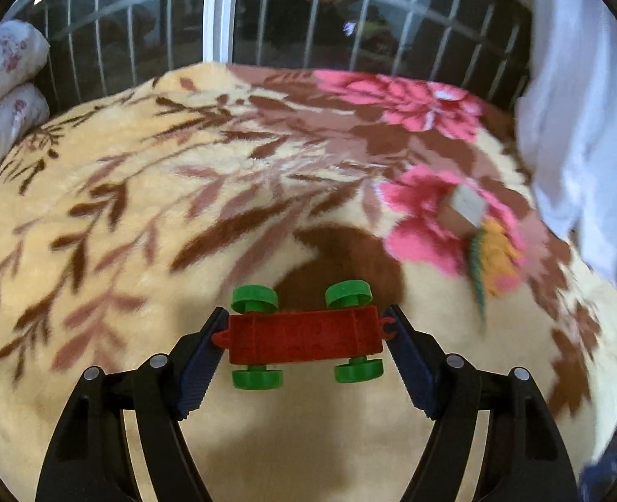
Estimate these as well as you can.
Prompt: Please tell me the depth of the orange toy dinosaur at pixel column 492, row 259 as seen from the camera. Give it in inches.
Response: The camera is 6.9in from the orange toy dinosaur at pixel column 492, row 259.

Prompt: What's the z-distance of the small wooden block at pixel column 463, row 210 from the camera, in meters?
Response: Maybe 0.192m.

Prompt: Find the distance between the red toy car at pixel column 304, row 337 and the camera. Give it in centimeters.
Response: I'd estimate 9.0cm.

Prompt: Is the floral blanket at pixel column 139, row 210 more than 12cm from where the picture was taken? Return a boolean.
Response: True

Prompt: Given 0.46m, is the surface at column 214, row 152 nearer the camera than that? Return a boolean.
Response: True

